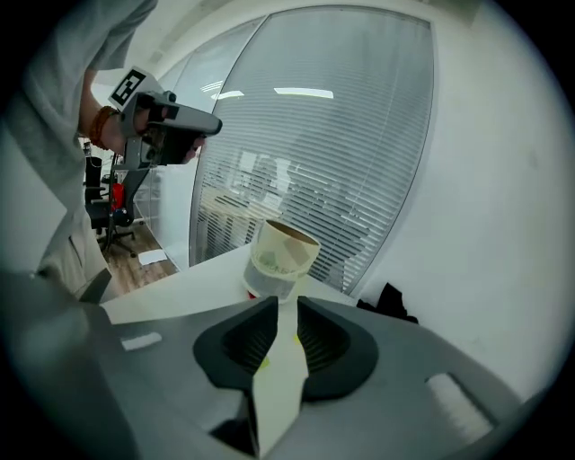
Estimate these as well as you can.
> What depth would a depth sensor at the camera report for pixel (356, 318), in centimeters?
6.6 centimeters.
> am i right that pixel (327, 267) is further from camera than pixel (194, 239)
No.
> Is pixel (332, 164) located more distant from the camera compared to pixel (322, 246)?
No.
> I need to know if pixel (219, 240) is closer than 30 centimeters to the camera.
No.
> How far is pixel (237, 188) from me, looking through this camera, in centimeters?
66.7 centimeters.
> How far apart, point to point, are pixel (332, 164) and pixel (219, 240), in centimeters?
75.0 centimeters.
